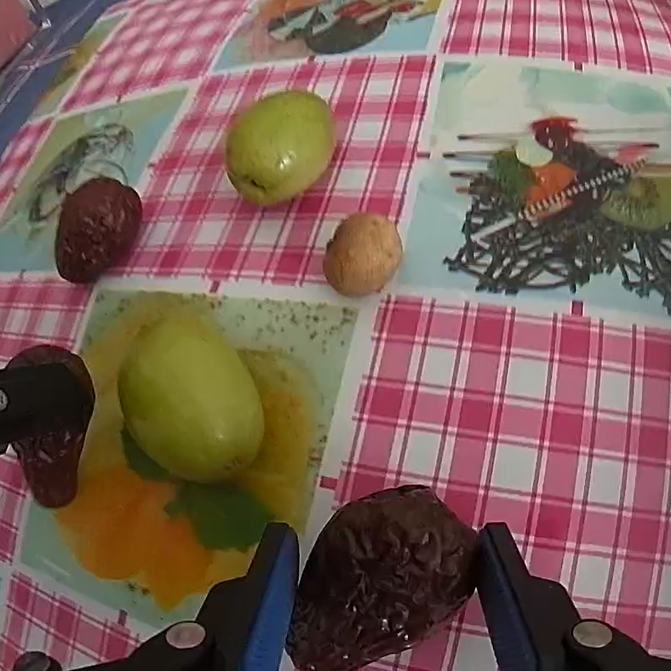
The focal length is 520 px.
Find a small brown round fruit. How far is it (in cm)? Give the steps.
Position in the image: (363, 254)
Opposite edges: (343, 294), (382, 216)
Size in pixels = √((382 − 343)² + (294 − 216)²) = 87 px
Physical size ≈ 2.6 cm
Distance from the camera = focal length × physical size / size in pixels = 520 × 2.6 / 87 = 15.5 cm
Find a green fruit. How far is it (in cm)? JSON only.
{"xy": [187, 392], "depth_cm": 12.8}
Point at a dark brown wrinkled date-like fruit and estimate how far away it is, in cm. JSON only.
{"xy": [391, 564], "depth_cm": 10.1}
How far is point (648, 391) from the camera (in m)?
0.137
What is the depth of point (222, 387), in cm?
13.1
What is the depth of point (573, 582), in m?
0.126
